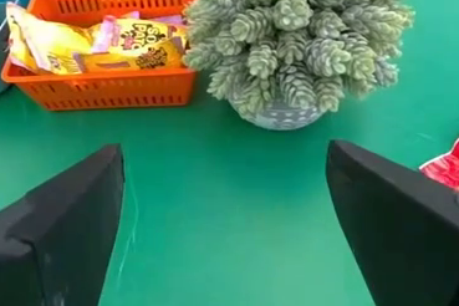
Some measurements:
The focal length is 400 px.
jaws-to-plant ball translation:
right 5.4 cm, up 2.2 cm, forward 12.1 cm
